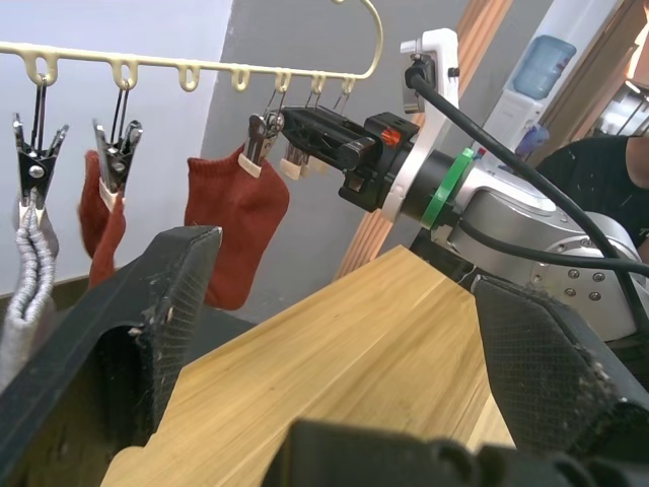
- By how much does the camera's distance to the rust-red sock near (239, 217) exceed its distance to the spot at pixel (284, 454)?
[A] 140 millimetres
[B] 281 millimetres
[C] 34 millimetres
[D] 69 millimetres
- B
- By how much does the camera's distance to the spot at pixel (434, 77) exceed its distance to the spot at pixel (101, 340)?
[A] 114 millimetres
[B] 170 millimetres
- B
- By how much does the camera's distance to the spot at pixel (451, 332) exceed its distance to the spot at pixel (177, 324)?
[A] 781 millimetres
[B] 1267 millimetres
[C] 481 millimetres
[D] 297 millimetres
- C
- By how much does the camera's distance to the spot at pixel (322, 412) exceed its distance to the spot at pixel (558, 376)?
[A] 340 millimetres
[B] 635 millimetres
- A
